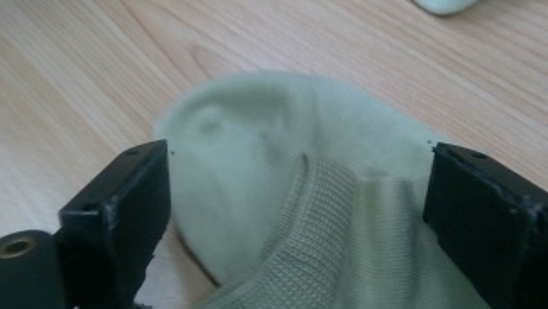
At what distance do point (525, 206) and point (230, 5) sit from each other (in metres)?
0.124

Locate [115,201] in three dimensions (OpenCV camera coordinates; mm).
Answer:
(-28, 8, 65)

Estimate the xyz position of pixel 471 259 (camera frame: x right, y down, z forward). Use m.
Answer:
(0.040, 0.022, 0.077)

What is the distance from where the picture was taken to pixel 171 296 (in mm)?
100

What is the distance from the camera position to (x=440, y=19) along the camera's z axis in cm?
14.4

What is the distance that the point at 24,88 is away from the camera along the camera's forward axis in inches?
5.08

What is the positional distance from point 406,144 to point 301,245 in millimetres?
42

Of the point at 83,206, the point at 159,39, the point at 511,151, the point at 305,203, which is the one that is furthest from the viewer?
the point at 159,39

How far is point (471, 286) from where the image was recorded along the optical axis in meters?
0.086

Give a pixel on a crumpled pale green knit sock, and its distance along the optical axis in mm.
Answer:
(301, 225), 84 mm

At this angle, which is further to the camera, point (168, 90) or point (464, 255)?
point (168, 90)

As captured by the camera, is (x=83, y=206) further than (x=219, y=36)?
No

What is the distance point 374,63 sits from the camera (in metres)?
0.135

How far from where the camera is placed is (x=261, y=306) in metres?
0.078

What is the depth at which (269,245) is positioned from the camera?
0.088 meters

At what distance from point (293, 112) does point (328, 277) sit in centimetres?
4.4

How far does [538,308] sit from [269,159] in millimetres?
64

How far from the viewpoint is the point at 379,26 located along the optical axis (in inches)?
5.60
